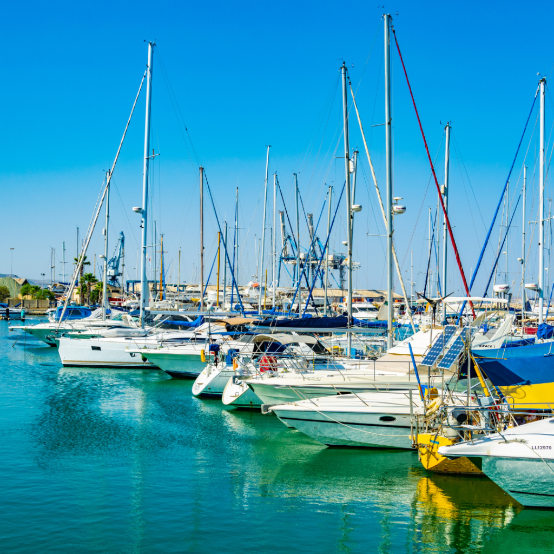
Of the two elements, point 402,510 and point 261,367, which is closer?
point 402,510

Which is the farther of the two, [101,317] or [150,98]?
[101,317]

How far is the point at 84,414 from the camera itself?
2023 cm

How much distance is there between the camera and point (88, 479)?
13.1 m

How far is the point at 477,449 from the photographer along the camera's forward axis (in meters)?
11.3

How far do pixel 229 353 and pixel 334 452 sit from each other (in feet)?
30.1

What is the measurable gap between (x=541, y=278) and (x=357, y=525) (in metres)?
23.2

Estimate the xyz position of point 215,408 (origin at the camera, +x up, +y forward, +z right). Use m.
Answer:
(-5.13, 21.77, -2.40)

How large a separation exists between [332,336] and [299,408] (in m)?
15.5

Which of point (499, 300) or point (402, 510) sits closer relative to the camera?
point (402, 510)

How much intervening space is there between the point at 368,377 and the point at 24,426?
37.8 feet

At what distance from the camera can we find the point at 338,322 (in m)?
25.2

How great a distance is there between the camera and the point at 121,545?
32.1ft

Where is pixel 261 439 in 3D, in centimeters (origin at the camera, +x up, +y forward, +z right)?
(-506, 1738, -50)

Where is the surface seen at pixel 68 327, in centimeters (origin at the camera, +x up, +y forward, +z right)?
(-372, 4091, -1529)

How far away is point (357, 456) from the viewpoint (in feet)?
50.2

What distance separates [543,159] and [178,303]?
35486 millimetres

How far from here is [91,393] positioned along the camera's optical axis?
971 inches

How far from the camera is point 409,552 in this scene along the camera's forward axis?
983 cm

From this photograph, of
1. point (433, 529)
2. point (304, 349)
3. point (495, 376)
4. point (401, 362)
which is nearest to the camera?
point (433, 529)

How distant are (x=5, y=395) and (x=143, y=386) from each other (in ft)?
20.0

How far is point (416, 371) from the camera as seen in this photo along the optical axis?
1337 cm

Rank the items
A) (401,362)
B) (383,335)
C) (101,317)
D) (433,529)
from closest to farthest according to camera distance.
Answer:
1. (433,529)
2. (401,362)
3. (383,335)
4. (101,317)
